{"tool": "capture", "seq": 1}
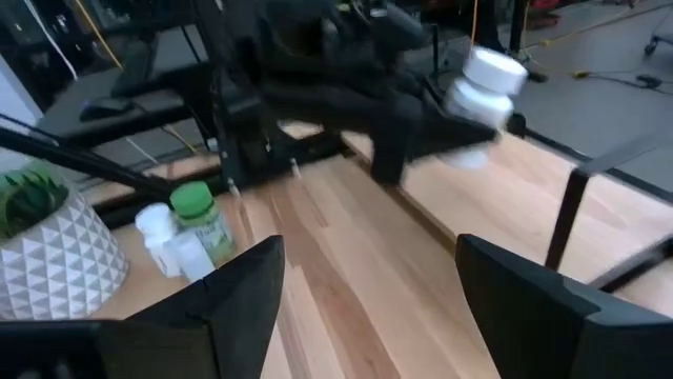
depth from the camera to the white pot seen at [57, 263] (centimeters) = 35.7
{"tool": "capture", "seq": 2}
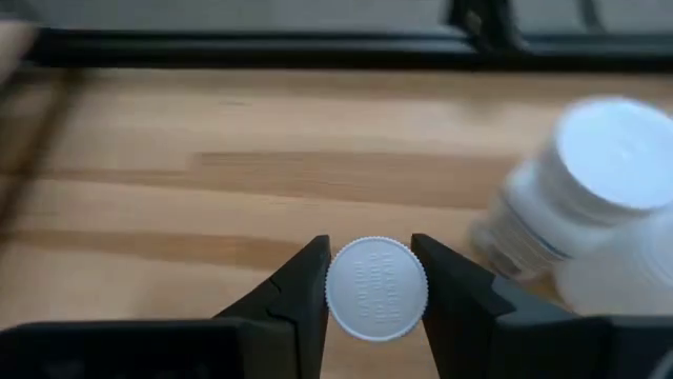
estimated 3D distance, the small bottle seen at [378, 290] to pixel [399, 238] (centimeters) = 10.0
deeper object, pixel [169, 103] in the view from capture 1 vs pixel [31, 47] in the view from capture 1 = pixel [31, 47] in the view from capture 1
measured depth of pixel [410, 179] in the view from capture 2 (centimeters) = 19.7
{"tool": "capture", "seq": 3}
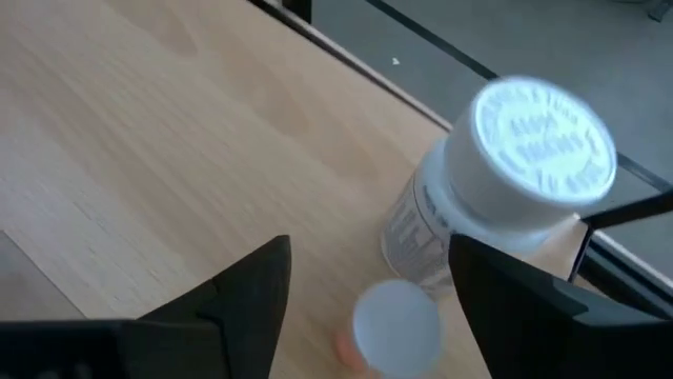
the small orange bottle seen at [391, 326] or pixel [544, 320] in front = pixel [544, 320]
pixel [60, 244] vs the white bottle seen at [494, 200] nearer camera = white bottle seen at [494, 200]
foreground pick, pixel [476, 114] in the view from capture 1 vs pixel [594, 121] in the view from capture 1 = pixel [476, 114] in the view from capture 1
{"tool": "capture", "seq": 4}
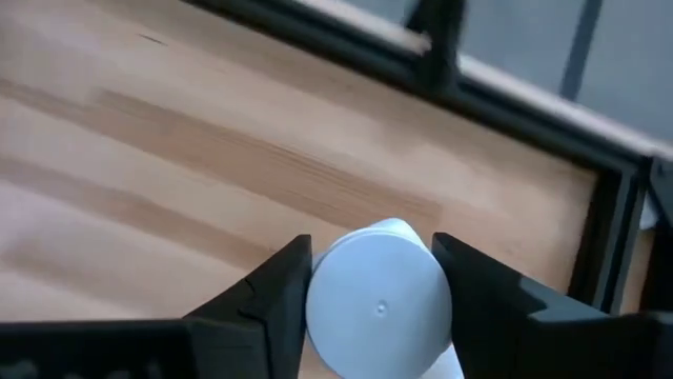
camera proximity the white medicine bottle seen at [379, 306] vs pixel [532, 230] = white medicine bottle seen at [379, 306]
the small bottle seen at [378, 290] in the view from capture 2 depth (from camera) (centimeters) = 8.4
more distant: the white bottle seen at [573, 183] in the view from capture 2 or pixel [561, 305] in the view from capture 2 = pixel [561, 305] in the view from capture 2
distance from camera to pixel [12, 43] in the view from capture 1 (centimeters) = 273.9
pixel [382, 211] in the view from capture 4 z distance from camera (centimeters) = 21.6
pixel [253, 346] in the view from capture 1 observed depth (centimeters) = 7.9
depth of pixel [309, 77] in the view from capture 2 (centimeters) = 23.8
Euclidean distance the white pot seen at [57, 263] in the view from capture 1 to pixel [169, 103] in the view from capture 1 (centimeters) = 56.9
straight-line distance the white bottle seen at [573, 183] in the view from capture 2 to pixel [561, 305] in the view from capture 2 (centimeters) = 8.9
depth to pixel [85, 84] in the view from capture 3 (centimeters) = 18.7
